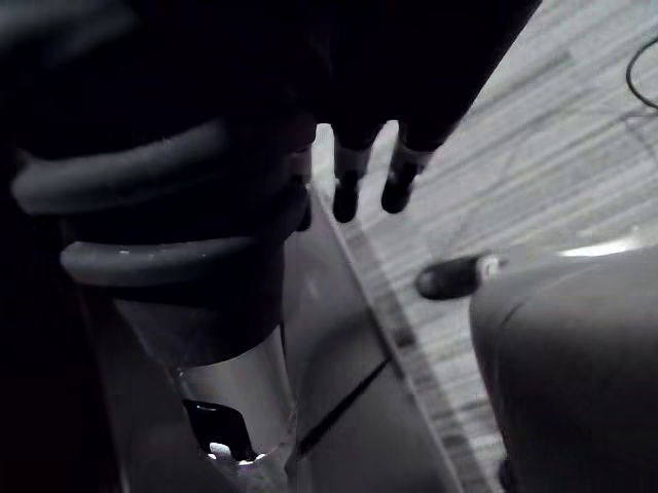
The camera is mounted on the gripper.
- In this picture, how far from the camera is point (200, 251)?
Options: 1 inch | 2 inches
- 2 inches
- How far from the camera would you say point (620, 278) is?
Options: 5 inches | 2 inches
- 5 inches
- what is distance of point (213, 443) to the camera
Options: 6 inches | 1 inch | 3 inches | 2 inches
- 3 inches
